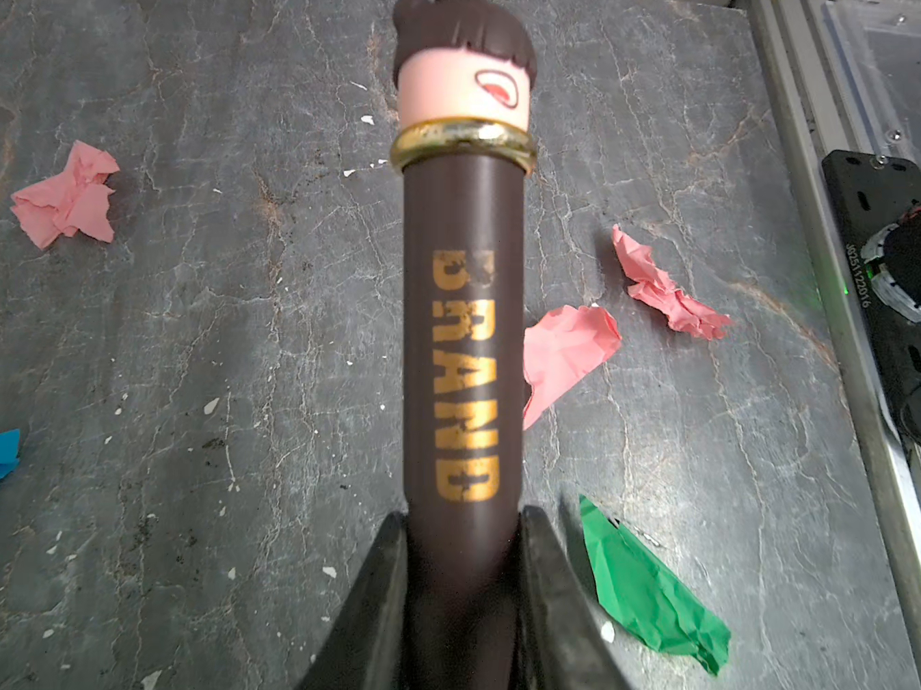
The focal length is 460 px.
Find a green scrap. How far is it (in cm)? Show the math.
Position in the image: (646, 599)
Opposite edges: (615, 620), (667, 566)
Apparent span = √((667 − 615)² + (620 − 566)²) = 75 px
Actual span ≈ 3.3 cm
Depth = focal length × actual span ÷ apparent span = 460 × 3.3 ÷ 75 = 20.2 cm
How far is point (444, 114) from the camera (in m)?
0.083
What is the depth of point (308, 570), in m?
0.218
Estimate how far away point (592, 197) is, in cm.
32.2
